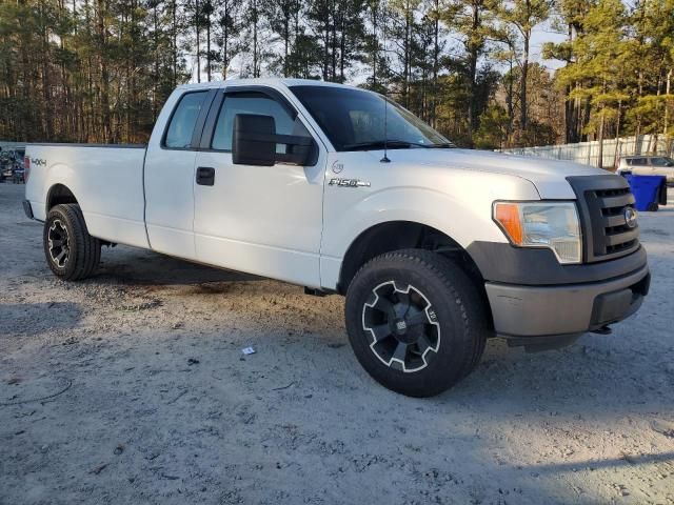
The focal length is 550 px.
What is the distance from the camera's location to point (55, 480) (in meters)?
2.38

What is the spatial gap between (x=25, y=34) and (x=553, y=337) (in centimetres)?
5266

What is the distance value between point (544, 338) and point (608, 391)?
0.89 m

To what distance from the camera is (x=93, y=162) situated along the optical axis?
5344 millimetres

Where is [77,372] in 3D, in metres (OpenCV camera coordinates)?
(-1.65, 0.77, 3.47)

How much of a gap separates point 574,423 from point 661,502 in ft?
2.34

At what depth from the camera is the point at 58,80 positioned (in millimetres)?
49375

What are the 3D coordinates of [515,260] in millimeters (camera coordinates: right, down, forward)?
(926, 41, 2828)

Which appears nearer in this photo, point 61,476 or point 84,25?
point 61,476

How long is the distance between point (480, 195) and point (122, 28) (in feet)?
150

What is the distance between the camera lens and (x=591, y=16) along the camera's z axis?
34.0 m

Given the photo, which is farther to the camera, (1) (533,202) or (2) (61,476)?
(1) (533,202)

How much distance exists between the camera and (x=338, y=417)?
3.00 metres

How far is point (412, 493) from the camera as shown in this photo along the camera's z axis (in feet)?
7.73

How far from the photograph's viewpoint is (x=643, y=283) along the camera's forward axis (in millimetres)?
3385

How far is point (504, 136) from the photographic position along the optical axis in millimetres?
51281

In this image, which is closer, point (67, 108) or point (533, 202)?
point (533, 202)

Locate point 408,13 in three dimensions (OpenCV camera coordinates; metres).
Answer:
(6.04, -20.35, 46.31)

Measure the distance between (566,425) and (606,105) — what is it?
3838 centimetres

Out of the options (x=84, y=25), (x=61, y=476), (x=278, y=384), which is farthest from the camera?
(x=84, y=25)

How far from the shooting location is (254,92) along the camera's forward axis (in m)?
4.24

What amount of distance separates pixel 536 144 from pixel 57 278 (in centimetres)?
4908

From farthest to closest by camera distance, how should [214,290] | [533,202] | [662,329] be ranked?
[214,290], [662,329], [533,202]
